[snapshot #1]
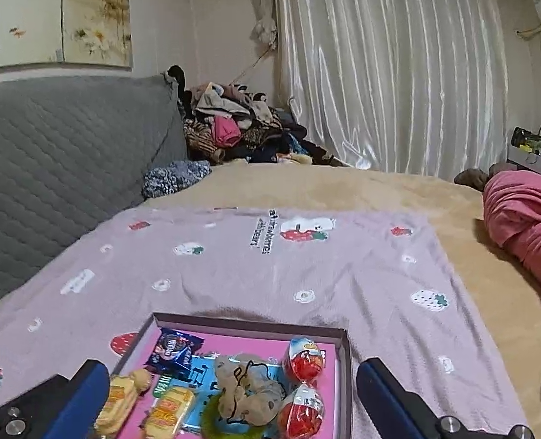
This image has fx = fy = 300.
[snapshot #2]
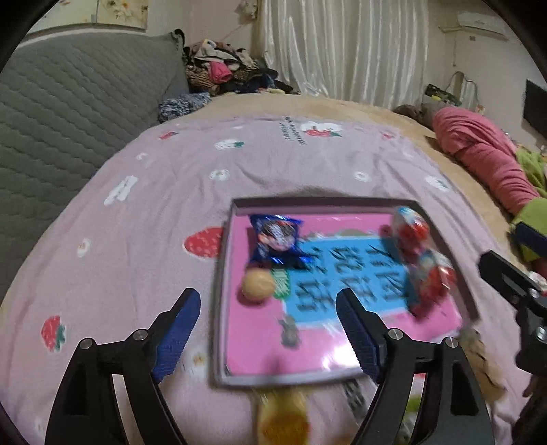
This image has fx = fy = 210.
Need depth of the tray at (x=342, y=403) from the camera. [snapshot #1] Roughly 304 millimetres.
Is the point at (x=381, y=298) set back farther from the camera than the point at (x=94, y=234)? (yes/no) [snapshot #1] No
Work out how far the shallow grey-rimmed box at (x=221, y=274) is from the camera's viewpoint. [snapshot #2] Roughly 207 millimetres.
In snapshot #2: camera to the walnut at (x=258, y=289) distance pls Its depth is about 198 millimetres.
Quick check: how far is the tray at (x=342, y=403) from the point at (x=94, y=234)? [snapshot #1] Around 779 millimetres, point to point.
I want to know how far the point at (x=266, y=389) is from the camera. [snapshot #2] Somewhere near 137 millimetres.
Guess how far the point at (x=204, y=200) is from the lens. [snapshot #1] It's 1075 millimetres away.
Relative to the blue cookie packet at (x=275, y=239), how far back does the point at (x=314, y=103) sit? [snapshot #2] 726 millimetres, approximately.
